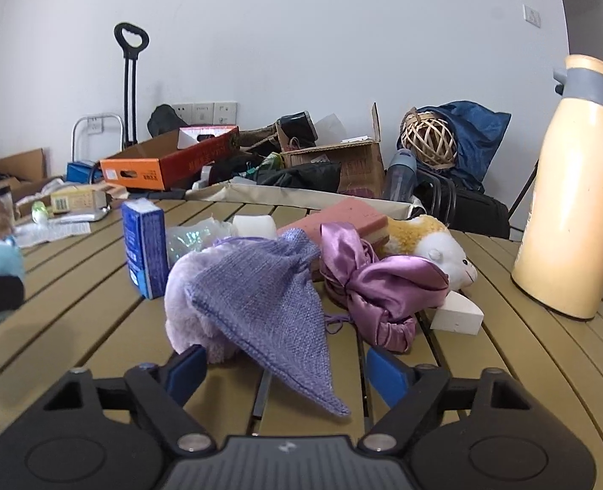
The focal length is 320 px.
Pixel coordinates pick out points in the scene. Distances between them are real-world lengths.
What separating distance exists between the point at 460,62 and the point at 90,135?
153.2cm

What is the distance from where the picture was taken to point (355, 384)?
0.571 ft

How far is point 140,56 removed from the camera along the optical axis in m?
0.983

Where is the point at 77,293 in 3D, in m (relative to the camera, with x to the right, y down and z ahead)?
(-0.208, 0.041, 0.238)

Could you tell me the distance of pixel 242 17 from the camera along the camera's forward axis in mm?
931

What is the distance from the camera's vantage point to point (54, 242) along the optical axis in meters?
0.355

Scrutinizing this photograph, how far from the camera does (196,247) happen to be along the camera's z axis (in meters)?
0.246

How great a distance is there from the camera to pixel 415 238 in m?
0.324

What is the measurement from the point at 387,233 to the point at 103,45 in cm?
141.9

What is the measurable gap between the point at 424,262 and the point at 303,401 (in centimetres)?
12.3

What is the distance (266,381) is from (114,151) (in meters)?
1.296

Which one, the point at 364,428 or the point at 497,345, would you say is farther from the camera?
the point at 497,345

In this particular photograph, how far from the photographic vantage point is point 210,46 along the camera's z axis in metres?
0.977

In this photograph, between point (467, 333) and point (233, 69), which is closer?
point (467, 333)

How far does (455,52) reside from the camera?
3.018 feet

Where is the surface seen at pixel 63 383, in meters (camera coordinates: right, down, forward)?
(-0.068, 0.038, 0.064)

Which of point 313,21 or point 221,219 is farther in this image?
point 313,21

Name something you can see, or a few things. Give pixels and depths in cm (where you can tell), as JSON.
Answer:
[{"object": "blue tissue pack", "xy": [146, 245], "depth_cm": 22.8}, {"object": "cream thermos", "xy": [568, 207]}, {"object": "white wedge", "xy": [458, 317], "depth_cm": 22.8}, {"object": "yellow-white soft toy", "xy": [436, 245], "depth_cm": 28.8}, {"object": "purple knitted pouch", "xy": [258, 301], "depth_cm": 16.7}, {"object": "pink sponge", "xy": [349, 217]}]
